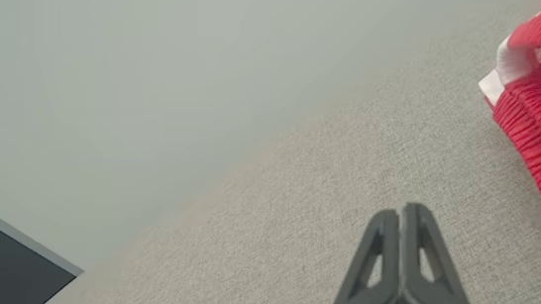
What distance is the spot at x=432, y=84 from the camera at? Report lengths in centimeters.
Its depth is about 31.5 centimeters.
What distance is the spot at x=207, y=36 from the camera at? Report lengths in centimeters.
Its depth is about 73.3 centimeters.
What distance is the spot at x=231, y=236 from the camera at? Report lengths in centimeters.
Its depth is about 37.7 centimeters.
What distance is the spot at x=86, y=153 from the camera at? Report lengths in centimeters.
Its depth is about 84.8 centimeters.
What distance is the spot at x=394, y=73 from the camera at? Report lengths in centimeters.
Its depth is about 36.8 centimeters.
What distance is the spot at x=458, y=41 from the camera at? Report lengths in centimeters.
Its depth is about 33.4 centimeters.
